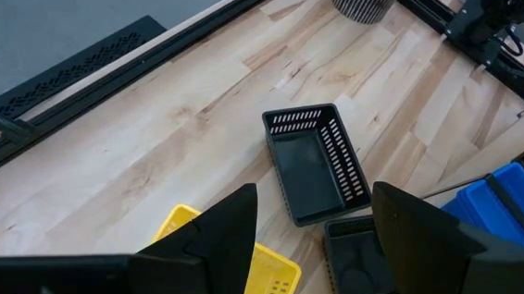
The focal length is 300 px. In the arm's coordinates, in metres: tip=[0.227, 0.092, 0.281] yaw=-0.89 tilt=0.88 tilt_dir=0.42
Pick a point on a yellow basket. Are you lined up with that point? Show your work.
Yellow basket: pixel (275, 272)
Where the gripper would land if it went straight down: (226, 270)
Gap right in the image ~ 0.056 m
Gap up in the image ~ -0.001 m
Image right, in the arm's axes = (cos(yaw), sin(yaw)) = (cos(-0.89), sin(-0.89)) = (0.629, -0.777)
Image up, in the arm's axes = (-sin(yaw), cos(yaw)) = (0.777, 0.629)
Move = gap right * image right + gap up * image up = 0.056 * (0.629, -0.777) + (-0.001) * (0.777, 0.629) = (0.034, -0.044) m
New position = tip + move = (0.227, 0.092) + (0.034, -0.044) = (0.261, 0.048) m
Distance to move = sqrt(0.034**2 + (-0.044)**2) = 0.056 m
Lined up (within 0.02 m)? 0.056 >= 0.02, so no
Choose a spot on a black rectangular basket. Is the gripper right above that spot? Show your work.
Black rectangular basket: pixel (361, 276)
Where the gripper would land if it went straight down: (226, 270)
Gap right in the image ~ 0.177 m
Gap up in the image ~ -0.004 m
Image right, in the arm's axes = (cos(yaw), sin(yaw)) = (cos(-0.89), sin(-0.89)) = (0.629, -0.777)
Image up, in the arm's axes = (-sin(yaw), cos(yaw)) = (0.777, 0.629)
Move = gap right * image right + gap up * image up = 0.177 * (0.629, -0.777) + (-0.004) * (0.777, 0.629) = (0.108, -0.140) m
New position = tip + move = (0.227, 0.092) + (0.108, -0.140) = (0.335, -0.048) m
Distance to move = sqrt(0.108**2 + (-0.140)**2) = 0.177 m
Lined up (within 0.02 m)? 0.177 >= 0.02, so no
